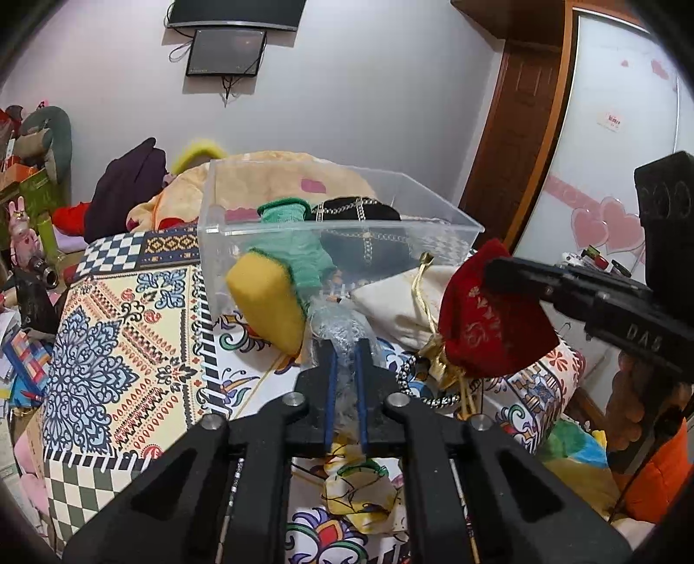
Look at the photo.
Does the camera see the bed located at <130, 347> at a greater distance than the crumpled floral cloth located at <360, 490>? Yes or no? Yes.
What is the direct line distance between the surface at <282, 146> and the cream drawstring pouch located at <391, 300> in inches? 60.5
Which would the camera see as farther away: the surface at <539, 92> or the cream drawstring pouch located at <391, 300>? surface at <539, 92>
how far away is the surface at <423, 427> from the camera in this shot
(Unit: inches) 2.5
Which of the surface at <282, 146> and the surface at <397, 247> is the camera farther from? surface at <282, 146>
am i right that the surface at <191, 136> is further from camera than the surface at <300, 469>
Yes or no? Yes.
